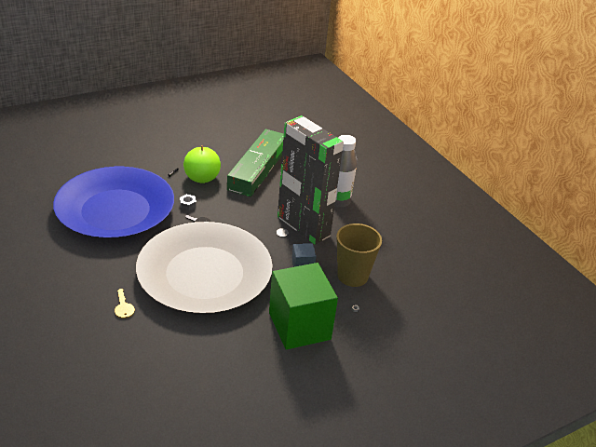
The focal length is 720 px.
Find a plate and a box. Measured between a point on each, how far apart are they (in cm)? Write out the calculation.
Plate: pixel (204, 267), depth ≈ 113.1 cm
Box: pixel (309, 178), depth ≈ 114.2 cm
Offset across the image ≈ 21.6 cm
Depth offset = 114.2 − 113.1 = 1.1 cm
Straight-line distance = √(offset across the image² + depth offset²) = √(21.6² + 1.1²) = 21.6 cm
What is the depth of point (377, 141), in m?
1.472
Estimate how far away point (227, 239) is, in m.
1.177
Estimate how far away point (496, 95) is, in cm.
130.2
